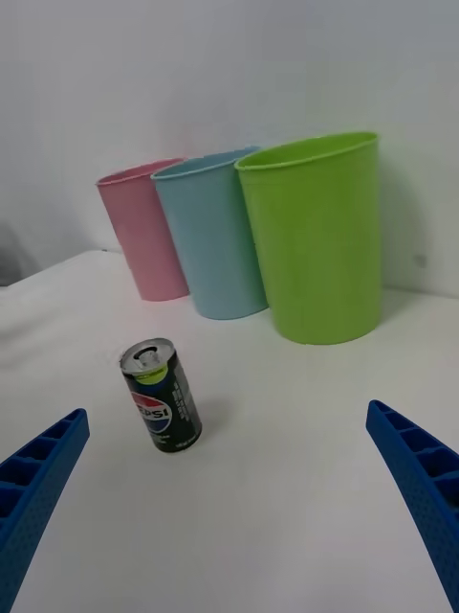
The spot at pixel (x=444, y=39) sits 37.8 cm from the camera.
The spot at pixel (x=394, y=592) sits 22.9 cm from the camera.
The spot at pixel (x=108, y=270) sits 92.1 cm from the camera.
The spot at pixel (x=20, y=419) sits 47.3 cm from the camera.
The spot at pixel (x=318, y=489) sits 30.0 cm from the camera.
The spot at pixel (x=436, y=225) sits 46.8 cm from the camera.
